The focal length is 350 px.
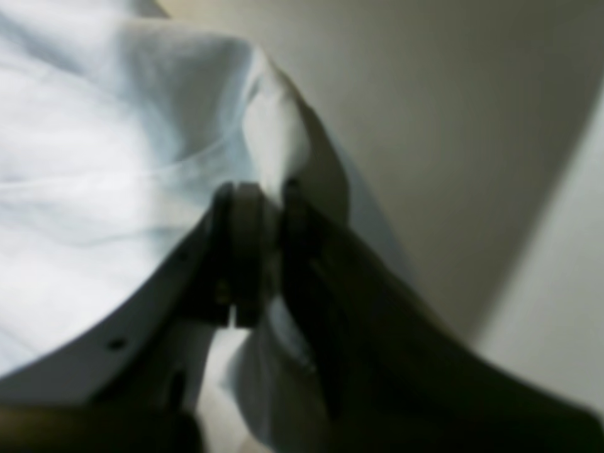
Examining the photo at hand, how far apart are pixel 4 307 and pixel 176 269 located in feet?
0.441

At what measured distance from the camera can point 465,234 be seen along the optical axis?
111 millimetres

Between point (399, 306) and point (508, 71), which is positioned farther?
point (508, 71)

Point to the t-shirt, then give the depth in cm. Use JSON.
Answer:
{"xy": [68, 170], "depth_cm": 14.3}

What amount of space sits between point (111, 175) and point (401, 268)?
4.74 inches

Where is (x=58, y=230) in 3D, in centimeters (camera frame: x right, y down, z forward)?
(-10.9, 0.2, 14.2)

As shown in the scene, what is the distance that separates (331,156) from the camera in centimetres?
12.3

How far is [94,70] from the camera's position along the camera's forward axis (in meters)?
0.138

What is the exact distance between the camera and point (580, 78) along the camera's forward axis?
4.16 inches

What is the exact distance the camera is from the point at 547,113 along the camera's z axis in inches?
4.22

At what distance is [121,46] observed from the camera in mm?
130

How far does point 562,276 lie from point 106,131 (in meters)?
0.171

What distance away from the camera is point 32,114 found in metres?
0.148

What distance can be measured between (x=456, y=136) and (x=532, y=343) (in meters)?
0.064

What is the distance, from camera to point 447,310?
11.2 cm

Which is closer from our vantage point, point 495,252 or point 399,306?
point 399,306

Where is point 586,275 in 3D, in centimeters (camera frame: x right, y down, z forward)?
(7.7, 1.3, 10.3)
